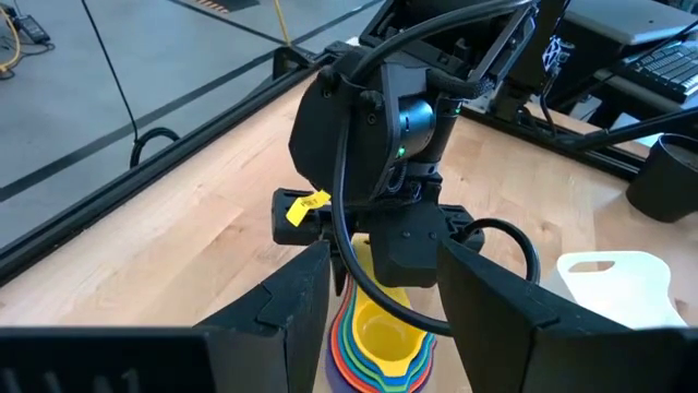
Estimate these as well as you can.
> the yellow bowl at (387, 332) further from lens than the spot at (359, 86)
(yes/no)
Yes.
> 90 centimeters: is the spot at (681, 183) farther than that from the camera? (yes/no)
No.
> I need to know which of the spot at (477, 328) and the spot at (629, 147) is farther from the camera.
The spot at (629, 147).
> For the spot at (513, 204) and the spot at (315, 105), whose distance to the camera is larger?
The spot at (513, 204).
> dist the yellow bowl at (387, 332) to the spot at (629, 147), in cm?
Around 66.2 centimeters.
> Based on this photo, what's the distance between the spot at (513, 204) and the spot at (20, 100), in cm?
Around 234.5 centimeters.
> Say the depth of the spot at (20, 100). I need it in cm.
Around 176.9 centimeters.
